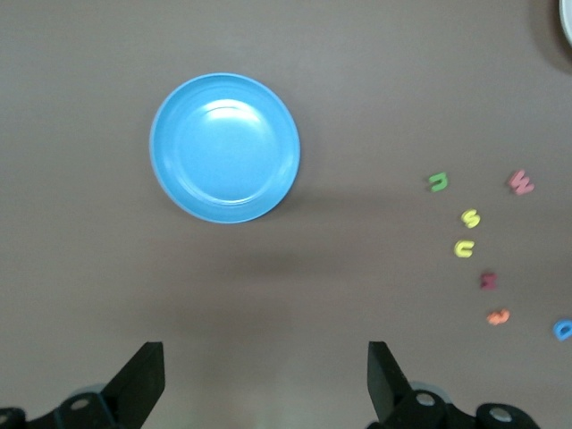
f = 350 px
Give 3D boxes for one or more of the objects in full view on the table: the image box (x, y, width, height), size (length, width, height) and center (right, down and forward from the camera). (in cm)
- blue plate: [150, 73, 150, 150]; [19.2, 19.1, 2.2]; [-8.1, -8.6, 47.3] cm

